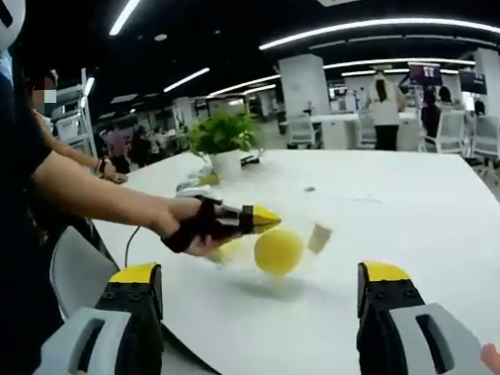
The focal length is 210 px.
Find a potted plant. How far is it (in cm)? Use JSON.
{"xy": [220, 138], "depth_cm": 87.3}
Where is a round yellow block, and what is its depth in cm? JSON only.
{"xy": [280, 246], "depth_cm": 30.4}
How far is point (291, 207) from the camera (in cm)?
61.1
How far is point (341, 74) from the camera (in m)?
5.162
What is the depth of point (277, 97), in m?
5.412
